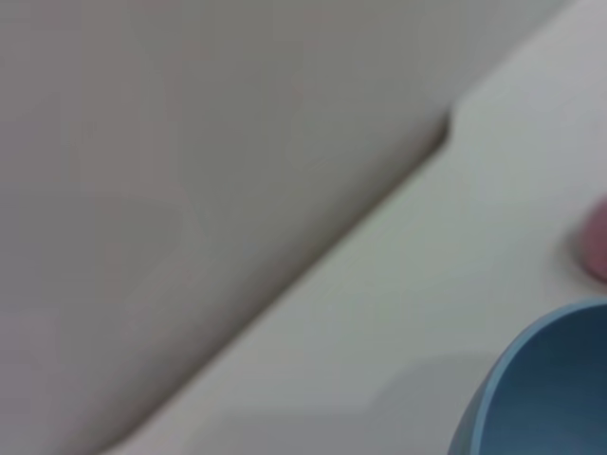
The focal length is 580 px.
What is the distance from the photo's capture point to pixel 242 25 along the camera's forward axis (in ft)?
0.904

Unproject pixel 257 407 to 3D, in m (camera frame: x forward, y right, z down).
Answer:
(0.341, -0.023, 0.104)

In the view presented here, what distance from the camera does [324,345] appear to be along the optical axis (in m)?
0.361

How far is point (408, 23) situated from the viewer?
0.376 meters

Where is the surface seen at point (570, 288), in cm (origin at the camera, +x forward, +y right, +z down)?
(36.1, 16.9, 3.6)

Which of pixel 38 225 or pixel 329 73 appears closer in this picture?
pixel 38 225

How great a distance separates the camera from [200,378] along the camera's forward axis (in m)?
0.360

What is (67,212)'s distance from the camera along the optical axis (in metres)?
0.258

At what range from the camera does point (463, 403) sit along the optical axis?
0.325 m

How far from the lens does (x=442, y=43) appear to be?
421 millimetres

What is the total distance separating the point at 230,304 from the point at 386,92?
0.593 feet

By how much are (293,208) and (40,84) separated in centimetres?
19.6

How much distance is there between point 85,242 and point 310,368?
155 mm

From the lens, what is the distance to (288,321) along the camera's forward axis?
375mm

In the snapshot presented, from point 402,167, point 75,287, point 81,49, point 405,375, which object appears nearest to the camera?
point 81,49

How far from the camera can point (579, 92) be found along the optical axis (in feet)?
1.562

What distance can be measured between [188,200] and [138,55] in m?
0.088

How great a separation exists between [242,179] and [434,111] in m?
0.206

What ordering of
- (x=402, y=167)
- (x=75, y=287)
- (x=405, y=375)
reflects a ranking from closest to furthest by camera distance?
1. (x=75, y=287)
2. (x=405, y=375)
3. (x=402, y=167)

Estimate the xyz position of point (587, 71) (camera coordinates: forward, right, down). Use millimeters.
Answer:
(492, 244, -134)

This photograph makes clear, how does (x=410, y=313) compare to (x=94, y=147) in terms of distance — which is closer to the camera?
(x=94, y=147)

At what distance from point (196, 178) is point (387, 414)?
169 millimetres

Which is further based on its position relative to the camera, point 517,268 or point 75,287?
point 517,268
